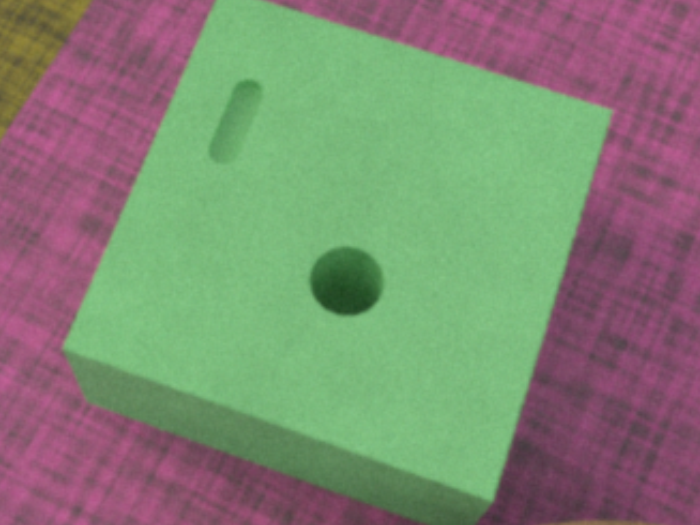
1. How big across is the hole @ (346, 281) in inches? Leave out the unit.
0.7
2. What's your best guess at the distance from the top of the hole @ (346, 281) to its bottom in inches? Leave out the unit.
1.2
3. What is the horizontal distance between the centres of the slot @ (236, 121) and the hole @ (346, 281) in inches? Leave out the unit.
2.0
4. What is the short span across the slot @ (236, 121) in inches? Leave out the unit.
0.3
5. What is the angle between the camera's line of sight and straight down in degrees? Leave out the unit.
22
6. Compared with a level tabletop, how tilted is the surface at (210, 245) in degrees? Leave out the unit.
0
